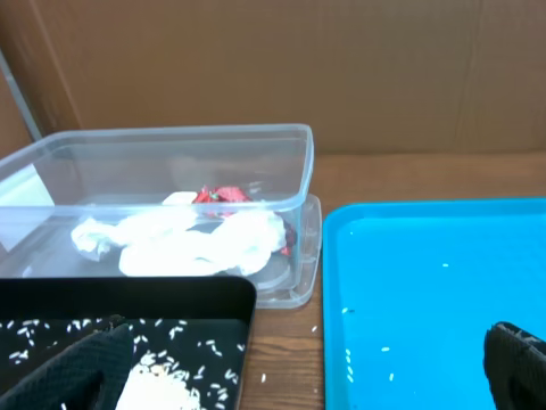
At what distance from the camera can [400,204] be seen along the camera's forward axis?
16.65 inches

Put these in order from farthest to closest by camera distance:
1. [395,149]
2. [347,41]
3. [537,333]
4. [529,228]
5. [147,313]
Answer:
1. [395,149]
2. [347,41]
3. [529,228]
4. [147,313]
5. [537,333]

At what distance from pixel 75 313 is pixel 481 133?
587 millimetres

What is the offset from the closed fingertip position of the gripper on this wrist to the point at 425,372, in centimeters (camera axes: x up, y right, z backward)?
(-8.6, 10.0, -15.8)

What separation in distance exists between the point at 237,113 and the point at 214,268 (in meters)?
0.344

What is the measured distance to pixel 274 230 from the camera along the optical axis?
0.963 feet

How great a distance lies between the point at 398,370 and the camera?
0.845ft

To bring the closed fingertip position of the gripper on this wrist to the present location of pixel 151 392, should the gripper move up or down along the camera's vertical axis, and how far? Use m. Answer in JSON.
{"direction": "down", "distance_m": 0.098}

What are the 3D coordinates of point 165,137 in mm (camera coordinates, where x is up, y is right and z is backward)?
(81, -127, -459)

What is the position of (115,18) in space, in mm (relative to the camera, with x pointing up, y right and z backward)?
(277, -232, -573)

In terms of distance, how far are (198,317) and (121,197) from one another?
24.8cm

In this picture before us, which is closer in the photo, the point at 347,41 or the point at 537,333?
the point at 537,333

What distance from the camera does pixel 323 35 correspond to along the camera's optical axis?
52.7 cm

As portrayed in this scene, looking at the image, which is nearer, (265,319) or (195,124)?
(265,319)

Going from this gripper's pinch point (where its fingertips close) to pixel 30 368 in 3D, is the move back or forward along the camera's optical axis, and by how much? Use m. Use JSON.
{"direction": "back", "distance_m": 0.025}

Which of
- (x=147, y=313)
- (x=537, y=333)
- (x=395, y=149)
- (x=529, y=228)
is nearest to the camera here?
(x=537, y=333)

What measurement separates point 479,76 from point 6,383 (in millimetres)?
609

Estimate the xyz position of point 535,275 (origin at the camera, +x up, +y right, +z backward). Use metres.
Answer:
(-0.066, 0.245, -0.320)

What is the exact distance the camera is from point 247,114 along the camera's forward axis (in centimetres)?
61.3

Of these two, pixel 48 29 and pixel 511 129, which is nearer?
pixel 511 129

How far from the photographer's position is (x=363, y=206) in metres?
0.429

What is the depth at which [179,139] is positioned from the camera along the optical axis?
1.504ft

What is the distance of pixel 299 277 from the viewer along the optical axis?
0.338 metres

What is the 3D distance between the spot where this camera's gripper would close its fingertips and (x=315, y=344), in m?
0.211

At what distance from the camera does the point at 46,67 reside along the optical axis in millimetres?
638

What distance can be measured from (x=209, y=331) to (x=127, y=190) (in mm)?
264

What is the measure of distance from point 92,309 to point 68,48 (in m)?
0.465
